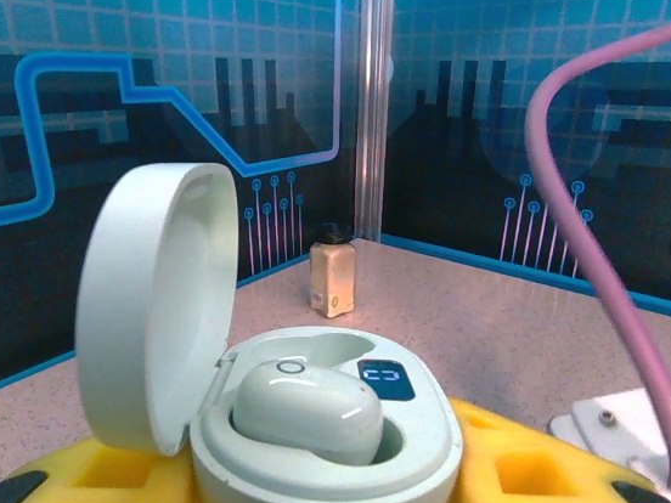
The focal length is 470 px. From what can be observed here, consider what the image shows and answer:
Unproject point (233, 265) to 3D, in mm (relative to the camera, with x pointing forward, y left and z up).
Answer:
(101, 22, -3)

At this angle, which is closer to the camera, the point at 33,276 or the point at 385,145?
the point at 33,276

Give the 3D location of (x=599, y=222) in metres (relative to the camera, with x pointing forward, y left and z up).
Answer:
(0.679, -0.374, 0.040)

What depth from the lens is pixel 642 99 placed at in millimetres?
613

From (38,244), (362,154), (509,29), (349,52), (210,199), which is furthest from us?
(362,154)

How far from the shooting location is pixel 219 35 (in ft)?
1.912

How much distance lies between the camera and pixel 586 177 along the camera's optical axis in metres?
0.675

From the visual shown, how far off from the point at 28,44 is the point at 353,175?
547 millimetres

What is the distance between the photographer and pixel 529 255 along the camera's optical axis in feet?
2.469

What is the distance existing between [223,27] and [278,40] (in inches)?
3.89

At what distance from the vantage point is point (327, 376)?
0.066 meters

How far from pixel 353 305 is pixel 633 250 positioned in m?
0.404

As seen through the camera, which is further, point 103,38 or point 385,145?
point 385,145

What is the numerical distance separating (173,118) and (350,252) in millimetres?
264

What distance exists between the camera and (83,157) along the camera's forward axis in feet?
1.581

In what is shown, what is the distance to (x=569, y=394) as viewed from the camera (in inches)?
17.28

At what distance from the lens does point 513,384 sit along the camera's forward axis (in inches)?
17.77

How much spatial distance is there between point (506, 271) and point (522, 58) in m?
0.319

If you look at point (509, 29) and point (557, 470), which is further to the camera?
point (509, 29)

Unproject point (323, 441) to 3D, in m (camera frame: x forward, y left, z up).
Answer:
(0.059, 0.001, -0.024)

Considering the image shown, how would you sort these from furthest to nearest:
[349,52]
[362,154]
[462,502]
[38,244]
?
[362,154] > [349,52] > [38,244] > [462,502]

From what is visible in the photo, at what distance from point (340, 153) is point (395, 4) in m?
0.256

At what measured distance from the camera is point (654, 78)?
0.600 m
